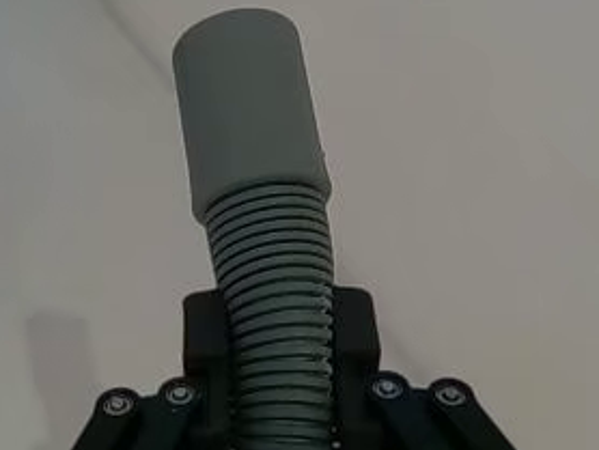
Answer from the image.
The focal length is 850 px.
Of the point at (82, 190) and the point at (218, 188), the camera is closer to the point at (218, 188).
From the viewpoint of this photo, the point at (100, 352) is 17.5 inches away.
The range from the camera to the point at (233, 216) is 6.6 inches.
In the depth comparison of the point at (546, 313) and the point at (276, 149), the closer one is the point at (276, 149).
